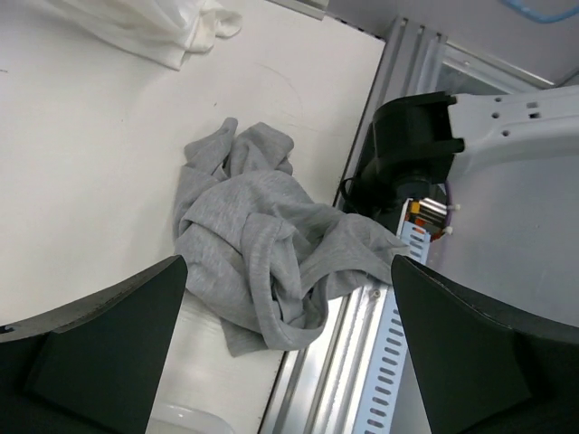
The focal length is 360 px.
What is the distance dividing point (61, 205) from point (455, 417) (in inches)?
15.98

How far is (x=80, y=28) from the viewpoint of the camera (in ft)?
1.449

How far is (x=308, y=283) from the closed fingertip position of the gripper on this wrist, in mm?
205

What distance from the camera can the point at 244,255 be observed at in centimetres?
31.6

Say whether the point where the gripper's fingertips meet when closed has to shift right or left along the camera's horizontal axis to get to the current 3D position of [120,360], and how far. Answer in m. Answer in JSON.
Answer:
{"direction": "left", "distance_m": 0.044}

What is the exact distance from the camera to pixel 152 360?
11.5 centimetres

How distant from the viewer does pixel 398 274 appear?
0.469ft

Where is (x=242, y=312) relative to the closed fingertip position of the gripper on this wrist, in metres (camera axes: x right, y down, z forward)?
(-0.043, 0.065, 0.174)

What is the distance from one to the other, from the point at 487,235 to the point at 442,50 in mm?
305

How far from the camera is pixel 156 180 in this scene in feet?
1.316

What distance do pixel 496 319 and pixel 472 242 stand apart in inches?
16.56

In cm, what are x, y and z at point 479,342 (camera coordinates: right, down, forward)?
(4.3, 2.8, 8.1)

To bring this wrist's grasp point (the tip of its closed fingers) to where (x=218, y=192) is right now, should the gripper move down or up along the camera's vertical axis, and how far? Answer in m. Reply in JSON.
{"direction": "up", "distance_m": 0.046}

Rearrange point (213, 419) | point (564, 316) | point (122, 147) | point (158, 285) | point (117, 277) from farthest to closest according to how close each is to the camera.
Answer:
point (564, 316), point (122, 147), point (117, 277), point (213, 419), point (158, 285)

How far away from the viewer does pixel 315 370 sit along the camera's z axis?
14.57 inches

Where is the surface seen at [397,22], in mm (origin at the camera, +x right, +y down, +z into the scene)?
(168, -318, 558)

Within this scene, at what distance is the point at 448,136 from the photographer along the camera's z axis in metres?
0.313

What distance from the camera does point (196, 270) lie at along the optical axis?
30.2 centimetres

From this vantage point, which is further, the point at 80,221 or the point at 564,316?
the point at 564,316

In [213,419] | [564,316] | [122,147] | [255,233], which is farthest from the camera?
[564,316]

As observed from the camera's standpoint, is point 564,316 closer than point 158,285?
No

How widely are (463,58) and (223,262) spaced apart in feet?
1.678

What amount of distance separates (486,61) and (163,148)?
52.1cm

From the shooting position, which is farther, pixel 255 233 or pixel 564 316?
pixel 564 316

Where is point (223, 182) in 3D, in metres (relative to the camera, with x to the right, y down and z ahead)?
(-0.066, -0.040, 0.347)

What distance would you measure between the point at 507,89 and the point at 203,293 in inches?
22.10

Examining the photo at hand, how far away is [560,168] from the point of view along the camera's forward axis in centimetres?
52.6
